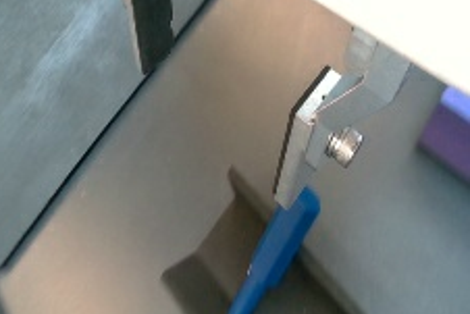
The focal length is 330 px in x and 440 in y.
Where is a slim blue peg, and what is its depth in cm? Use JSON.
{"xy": [277, 258], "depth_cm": 21.2}
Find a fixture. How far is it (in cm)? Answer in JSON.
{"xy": [221, 300], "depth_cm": 26.3}
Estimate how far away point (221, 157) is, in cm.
31.2
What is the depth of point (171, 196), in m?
0.314
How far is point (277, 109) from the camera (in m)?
0.309
